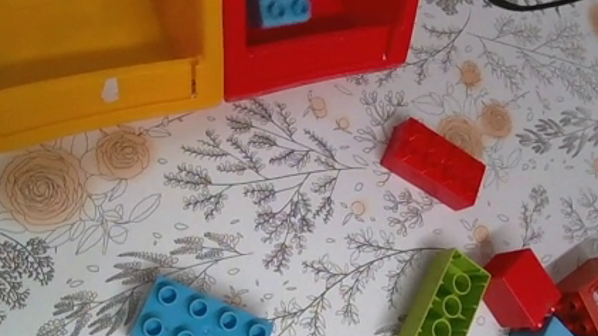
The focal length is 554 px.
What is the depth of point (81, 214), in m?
0.275
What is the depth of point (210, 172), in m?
0.307
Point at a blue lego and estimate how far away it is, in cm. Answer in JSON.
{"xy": [200, 328], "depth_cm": 26.7}
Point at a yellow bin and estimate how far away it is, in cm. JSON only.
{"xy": [87, 88], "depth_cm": 24.8}
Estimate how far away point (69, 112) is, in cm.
24.9
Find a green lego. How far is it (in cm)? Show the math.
Pixel: (445, 303)
Edge pixels: (416, 294), (473, 319)
Size in the image = √((473 - 416)² + (319 - 294)²) = 62 px
Real size ≈ 3.7 cm
Distance from the camera = focal length × real size / size in the image = 554 × 3.7 / 62 = 33.1 cm
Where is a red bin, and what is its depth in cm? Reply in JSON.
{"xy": [326, 44], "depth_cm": 30.6}
